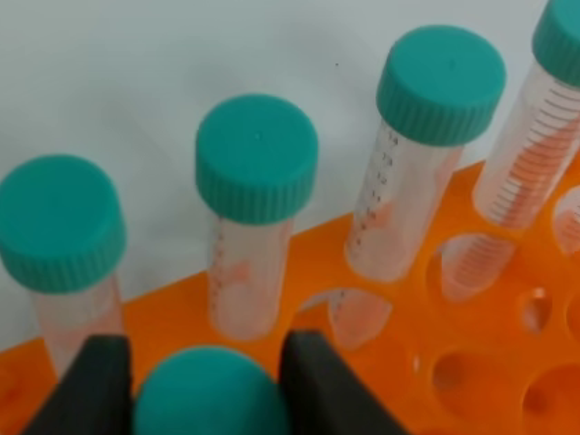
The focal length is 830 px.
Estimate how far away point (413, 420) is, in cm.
19.7
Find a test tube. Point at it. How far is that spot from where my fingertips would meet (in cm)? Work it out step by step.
Where the fingertips would meet: at (208, 394), depth ≈ 12.4 cm
Test tube: at (207, 426), depth ≈ 10.3 cm
Ahead = object depth − fingertip depth = 10.3 − 12.4 = -2.1 cm
Right of the fingertips ≈ -0.1 cm
Down from the fingertips ≈ -0.1 cm
Total distance = √(ahead² + right² + down²) = √((-2.1)² + (-0.1)² + (-0.1)²) = 2.1 cm
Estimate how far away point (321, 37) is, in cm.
32.4
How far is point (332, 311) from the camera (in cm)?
22.5
